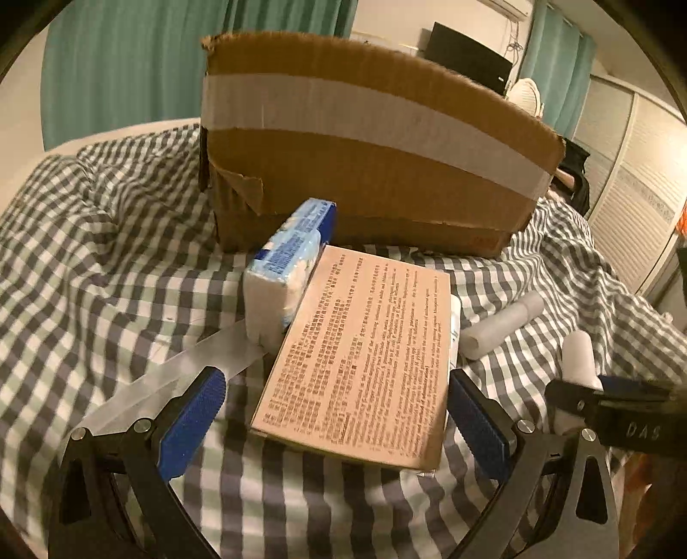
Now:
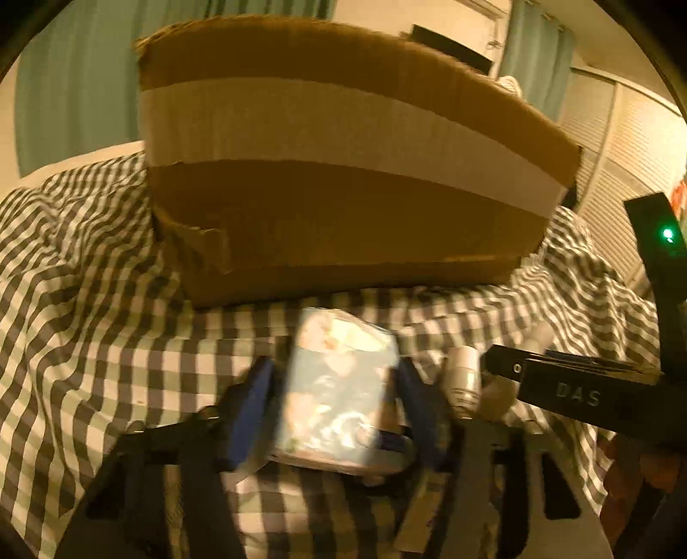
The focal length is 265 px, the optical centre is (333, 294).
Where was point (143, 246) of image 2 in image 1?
[178, 204]
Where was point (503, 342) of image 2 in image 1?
[487, 299]
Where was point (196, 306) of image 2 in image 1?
[225, 249]
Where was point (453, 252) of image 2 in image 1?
[440, 216]
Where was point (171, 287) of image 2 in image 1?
[204, 235]
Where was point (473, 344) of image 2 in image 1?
[458, 296]
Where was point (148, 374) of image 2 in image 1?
[179, 296]
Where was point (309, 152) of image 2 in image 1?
[326, 127]
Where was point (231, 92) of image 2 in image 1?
[274, 83]
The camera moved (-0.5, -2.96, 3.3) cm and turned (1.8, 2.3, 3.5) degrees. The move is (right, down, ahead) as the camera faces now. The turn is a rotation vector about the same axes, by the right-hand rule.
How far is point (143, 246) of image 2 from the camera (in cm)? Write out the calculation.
Match in image 1: (178, 204)
Lens distortion: too large to triangulate
Depth by eye ≈ 16.9 cm
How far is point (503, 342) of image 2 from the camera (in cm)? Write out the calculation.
Match in image 1: (487, 299)
Lens distortion: too large to triangulate
Depth by eye ≈ 15.6 cm
